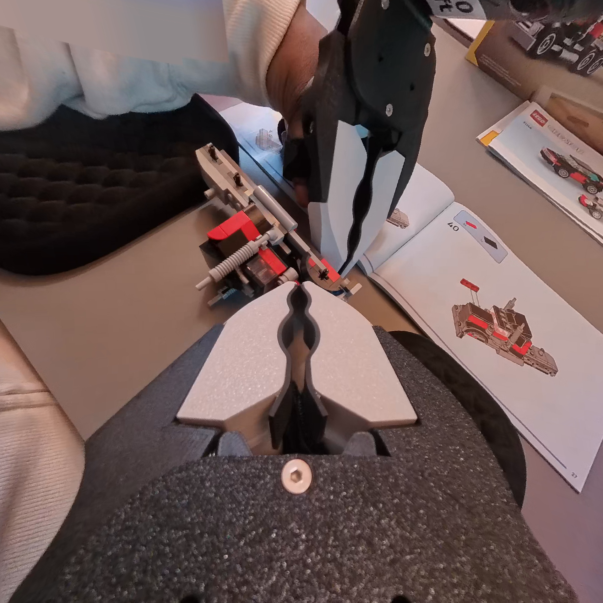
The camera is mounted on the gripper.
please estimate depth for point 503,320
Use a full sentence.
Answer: The range from the camera to point 503,320 is 20.2 cm.
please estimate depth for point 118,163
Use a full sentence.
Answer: The range from the camera to point 118,163 is 16.9 cm.
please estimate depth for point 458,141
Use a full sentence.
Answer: The range from the camera to point 458,141 is 26.9 cm.
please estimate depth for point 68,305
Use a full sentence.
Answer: The range from the camera to point 68,305 is 15.4 cm.
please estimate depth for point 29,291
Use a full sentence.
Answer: The range from the camera to point 29,291 is 15.2 cm.
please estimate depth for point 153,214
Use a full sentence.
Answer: The range from the camera to point 153,214 is 17.2 cm.
